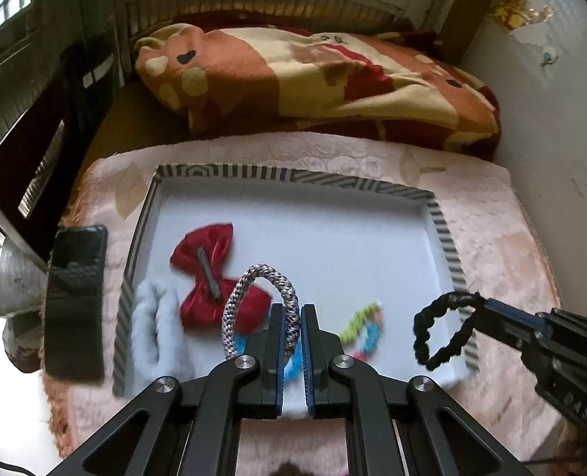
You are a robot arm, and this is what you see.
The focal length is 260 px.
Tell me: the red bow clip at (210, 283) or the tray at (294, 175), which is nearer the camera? The red bow clip is in front.
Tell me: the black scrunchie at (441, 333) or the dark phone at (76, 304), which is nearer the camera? The dark phone is in front.
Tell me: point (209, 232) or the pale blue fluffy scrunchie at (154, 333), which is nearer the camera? The pale blue fluffy scrunchie at (154, 333) is in front.
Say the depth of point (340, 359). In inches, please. Point (340, 359) sits about 2.9 in away.
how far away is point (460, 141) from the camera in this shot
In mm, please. Approximately 377 mm.
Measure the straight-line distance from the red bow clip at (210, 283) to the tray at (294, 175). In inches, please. About 5.5 in, straight-line.
